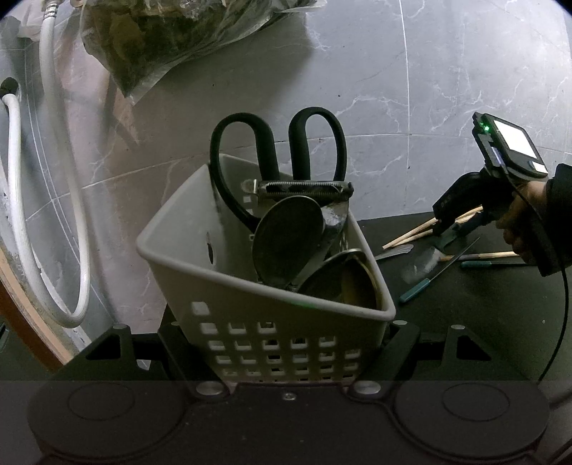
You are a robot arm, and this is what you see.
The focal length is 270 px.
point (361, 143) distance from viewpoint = 36.3 cm
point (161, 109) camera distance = 29.6 cm
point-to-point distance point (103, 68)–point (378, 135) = 41.5 cm
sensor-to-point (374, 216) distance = 42.5 cm
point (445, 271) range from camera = 30.2 cm
